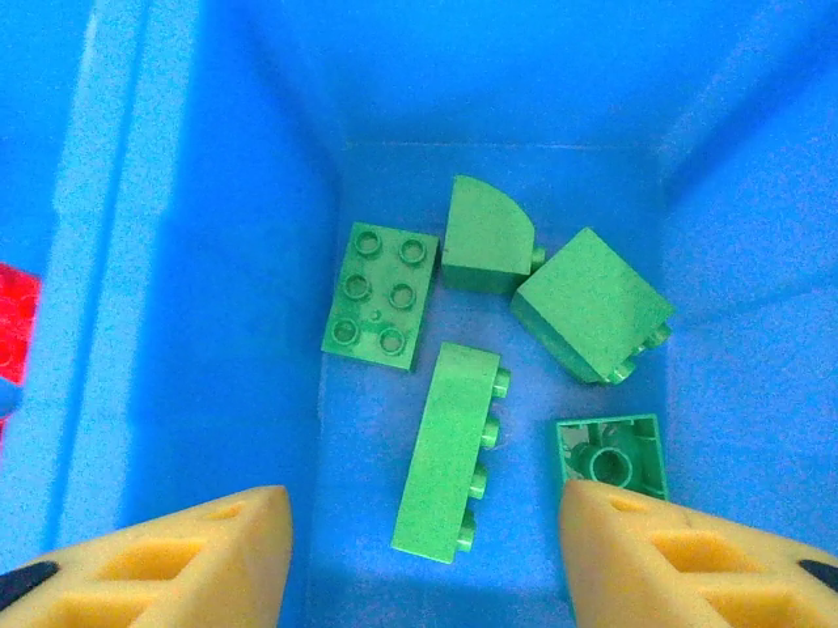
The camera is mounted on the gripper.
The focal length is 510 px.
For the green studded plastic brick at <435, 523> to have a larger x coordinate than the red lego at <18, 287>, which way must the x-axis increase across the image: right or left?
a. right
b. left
a
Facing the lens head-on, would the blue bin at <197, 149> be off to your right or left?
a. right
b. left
a
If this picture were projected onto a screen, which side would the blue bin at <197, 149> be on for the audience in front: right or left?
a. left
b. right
a
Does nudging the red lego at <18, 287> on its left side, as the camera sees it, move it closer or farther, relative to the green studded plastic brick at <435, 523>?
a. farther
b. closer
b
